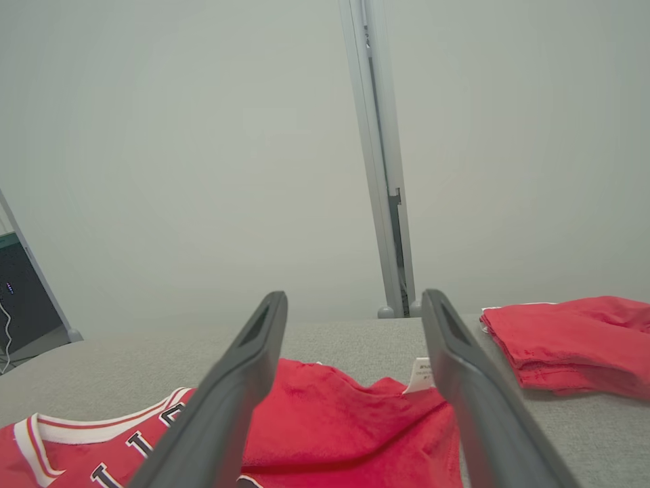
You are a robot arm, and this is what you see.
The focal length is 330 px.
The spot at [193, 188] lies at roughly 30.8 in from the camera.
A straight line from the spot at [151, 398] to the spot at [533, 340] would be 15.6 in long.
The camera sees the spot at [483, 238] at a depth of 26.0 in.
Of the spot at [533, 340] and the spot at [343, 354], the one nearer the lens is the spot at [533, 340].
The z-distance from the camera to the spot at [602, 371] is 9.3 in.
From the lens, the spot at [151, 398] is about 14.5 in away.
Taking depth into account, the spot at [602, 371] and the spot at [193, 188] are 30.9 in apart.
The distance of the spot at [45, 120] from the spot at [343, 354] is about 35.6 in.
